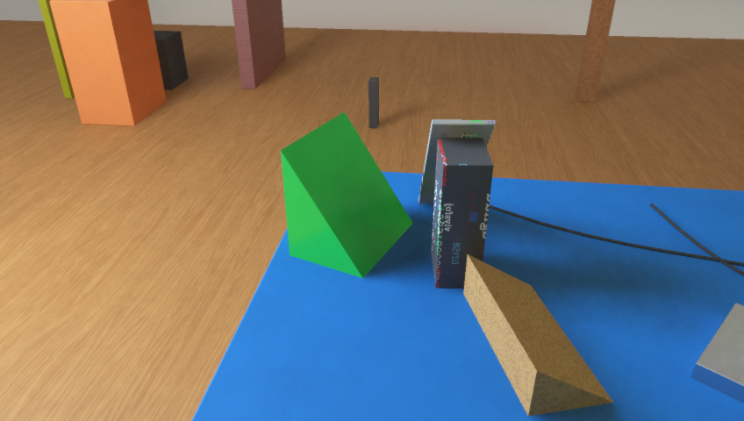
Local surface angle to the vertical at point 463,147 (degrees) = 90
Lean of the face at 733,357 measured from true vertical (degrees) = 90
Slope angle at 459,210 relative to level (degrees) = 90
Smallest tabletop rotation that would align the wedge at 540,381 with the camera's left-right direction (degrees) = 79
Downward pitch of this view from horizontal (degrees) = 29
